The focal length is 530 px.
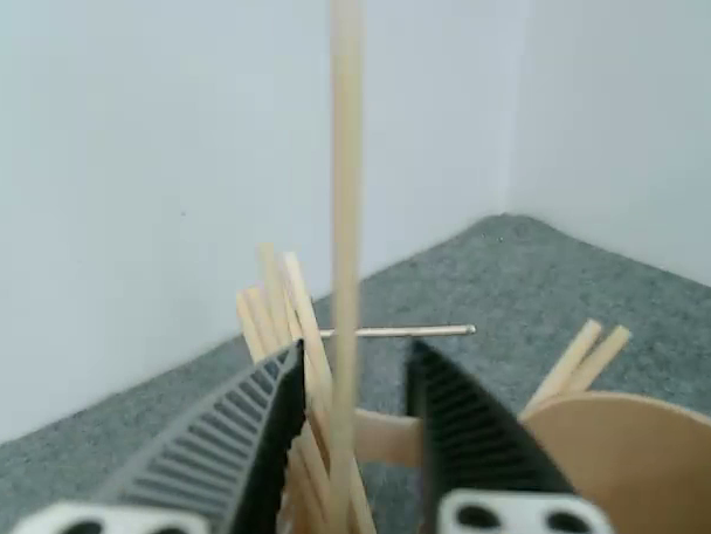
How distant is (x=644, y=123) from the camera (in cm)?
53.4

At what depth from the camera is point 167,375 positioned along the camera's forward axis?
1.429 ft

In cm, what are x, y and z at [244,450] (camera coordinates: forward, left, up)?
(9.0, 1.9, -3.1)

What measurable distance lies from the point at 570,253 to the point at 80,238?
488 mm

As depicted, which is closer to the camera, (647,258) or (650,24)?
(650,24)

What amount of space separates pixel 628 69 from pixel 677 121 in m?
0.07

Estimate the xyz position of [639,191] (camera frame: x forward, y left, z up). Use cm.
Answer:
(56.2, -29.8, 7.9)

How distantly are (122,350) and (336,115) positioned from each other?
26.4 centimetres

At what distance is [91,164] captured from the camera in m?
0.34

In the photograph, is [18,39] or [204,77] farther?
[204,77]

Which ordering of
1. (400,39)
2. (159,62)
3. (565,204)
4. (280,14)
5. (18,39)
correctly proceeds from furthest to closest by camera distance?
1. (565,204)
2. (400,39)
3. (280,14)
4. (159,62)
5. (18,39)

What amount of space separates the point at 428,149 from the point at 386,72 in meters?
0.11

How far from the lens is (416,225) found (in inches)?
23.46

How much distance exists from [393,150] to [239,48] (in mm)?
196

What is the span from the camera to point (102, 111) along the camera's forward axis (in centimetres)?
33.7

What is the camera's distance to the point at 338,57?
446mm

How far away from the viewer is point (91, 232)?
1.180 ft

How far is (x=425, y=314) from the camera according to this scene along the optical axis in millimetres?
499

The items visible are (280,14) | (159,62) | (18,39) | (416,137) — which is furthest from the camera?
(416,137)

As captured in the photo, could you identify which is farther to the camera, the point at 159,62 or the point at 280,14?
the point at 280,14

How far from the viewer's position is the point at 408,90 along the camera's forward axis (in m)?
0.51

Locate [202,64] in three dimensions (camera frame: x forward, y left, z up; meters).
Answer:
(0.370, 0.107, 0.142)

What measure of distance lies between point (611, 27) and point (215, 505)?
590 mm
